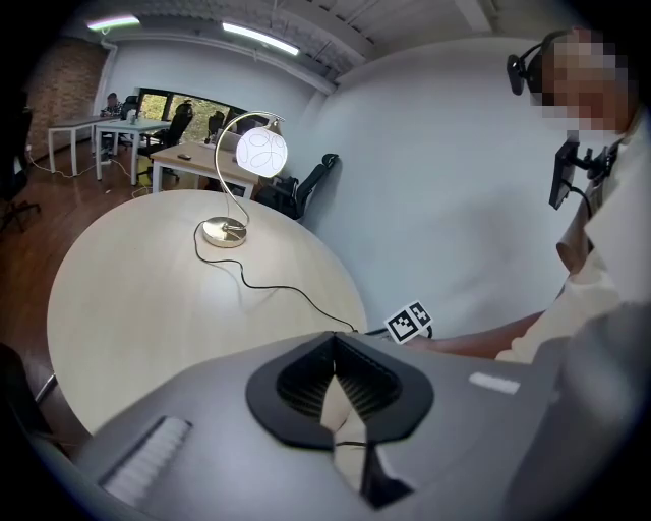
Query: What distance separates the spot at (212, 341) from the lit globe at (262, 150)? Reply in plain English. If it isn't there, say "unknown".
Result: Measured in 3D, the distance from the spot at (212, 341) to the lit globe at (262, 150) is 43.4 centimetres.
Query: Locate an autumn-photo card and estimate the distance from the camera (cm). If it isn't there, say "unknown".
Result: unknown
